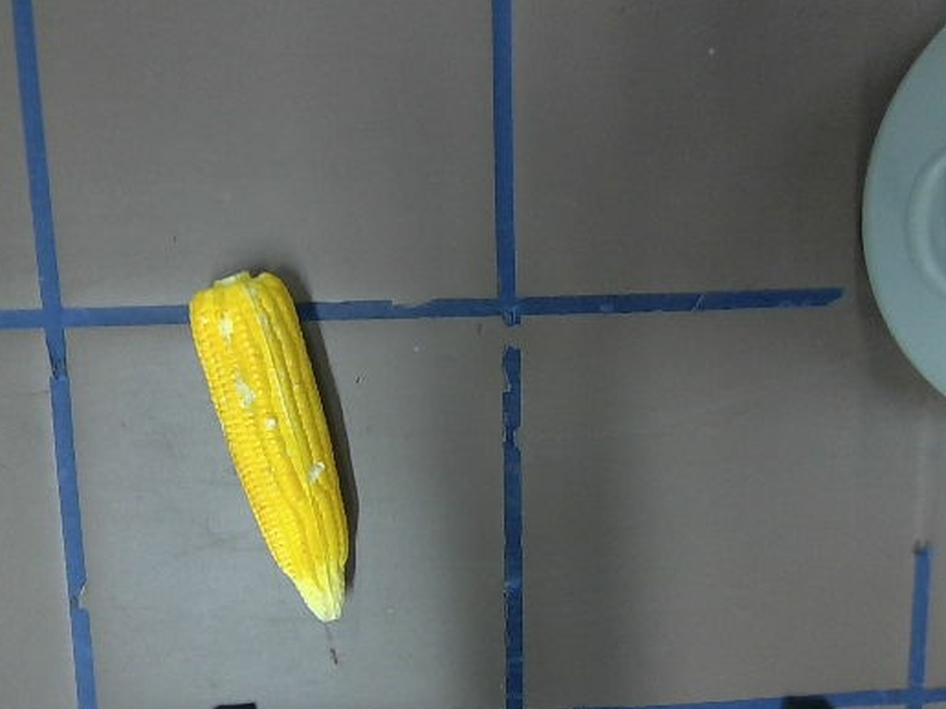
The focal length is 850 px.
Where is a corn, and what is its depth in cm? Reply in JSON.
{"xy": [252, 352], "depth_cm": 40.1}
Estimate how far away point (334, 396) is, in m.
0.46
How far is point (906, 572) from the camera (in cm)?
49.3
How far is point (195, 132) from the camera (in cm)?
43.1
